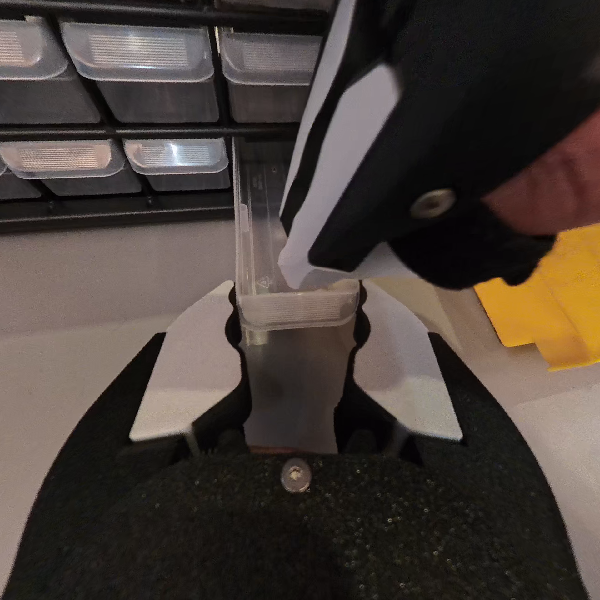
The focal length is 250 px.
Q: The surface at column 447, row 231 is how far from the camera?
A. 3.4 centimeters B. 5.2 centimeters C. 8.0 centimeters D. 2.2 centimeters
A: B
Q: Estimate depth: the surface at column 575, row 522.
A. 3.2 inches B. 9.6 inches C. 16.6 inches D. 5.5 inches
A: D
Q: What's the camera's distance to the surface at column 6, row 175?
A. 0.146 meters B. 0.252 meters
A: A
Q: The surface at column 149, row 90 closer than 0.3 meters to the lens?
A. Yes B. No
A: A
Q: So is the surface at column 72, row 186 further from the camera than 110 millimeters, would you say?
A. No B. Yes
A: B
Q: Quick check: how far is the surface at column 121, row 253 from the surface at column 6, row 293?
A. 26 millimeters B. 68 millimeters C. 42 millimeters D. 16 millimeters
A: B
